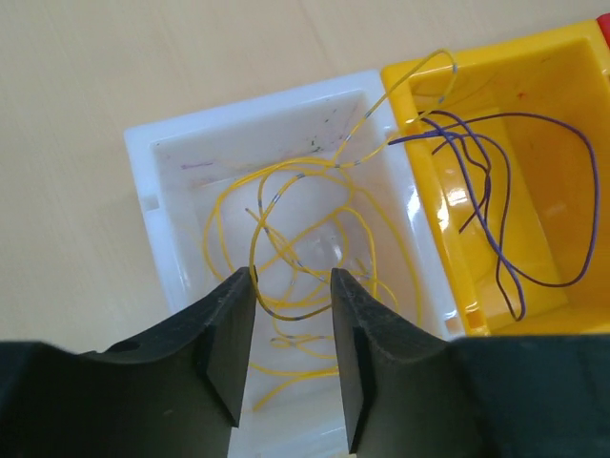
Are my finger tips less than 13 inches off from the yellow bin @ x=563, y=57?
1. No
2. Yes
2. Yes
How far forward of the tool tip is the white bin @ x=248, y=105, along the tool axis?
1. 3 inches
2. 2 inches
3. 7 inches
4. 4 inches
1. 3 inches
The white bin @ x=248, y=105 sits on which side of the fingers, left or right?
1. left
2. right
1. left
